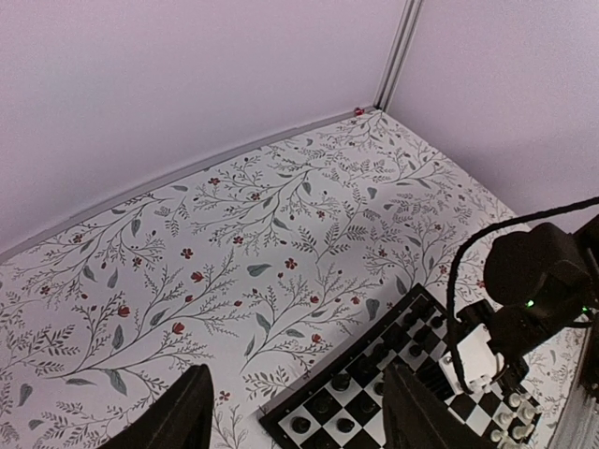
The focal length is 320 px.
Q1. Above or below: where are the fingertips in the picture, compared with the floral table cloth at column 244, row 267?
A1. below

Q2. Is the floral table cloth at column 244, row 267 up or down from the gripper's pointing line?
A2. down

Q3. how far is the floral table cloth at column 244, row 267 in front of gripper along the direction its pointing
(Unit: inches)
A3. about 11.3 in

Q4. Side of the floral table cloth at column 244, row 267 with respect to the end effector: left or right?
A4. left

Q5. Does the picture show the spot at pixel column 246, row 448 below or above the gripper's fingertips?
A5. below

